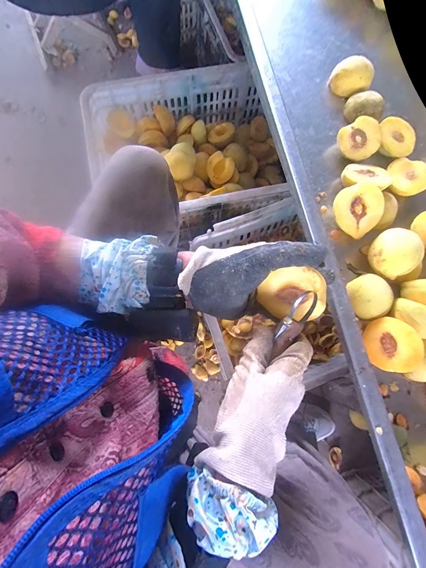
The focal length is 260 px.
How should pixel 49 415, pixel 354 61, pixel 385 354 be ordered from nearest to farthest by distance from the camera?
1. pixel 49 415
2. pixel 385 354
3. pixel 354 61

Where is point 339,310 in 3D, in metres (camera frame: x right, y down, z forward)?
(0.162, 0.034, 0.337)

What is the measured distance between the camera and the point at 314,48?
1.667ft

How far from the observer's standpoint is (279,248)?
0.829 ft

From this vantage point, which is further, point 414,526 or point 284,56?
point 284,56

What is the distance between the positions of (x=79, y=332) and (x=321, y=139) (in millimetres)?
488

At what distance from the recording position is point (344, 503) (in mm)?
321

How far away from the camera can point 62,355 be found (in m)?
0.206

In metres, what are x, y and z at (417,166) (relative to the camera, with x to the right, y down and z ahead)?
(0.331, -0.190, 0.425)

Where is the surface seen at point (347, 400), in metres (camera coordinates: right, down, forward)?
(0.235, 0.203, 0.458)

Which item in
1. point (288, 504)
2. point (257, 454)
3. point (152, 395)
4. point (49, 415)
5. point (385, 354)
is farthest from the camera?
point (385, 354)

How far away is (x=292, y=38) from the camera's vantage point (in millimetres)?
507

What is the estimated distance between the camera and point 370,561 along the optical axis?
0.852 ft

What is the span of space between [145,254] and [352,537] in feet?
1.192

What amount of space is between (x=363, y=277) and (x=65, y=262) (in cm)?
38.4

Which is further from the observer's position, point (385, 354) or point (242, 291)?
point (385, 354)

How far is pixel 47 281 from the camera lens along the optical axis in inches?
9.89

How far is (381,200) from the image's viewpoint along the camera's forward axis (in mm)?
384

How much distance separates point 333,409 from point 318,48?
86.9 centimetres

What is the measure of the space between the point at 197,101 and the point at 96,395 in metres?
0.761

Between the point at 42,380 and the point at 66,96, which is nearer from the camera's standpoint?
the point at 42,380

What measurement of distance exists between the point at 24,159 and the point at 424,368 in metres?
1.252

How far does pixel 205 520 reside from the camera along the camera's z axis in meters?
0.200
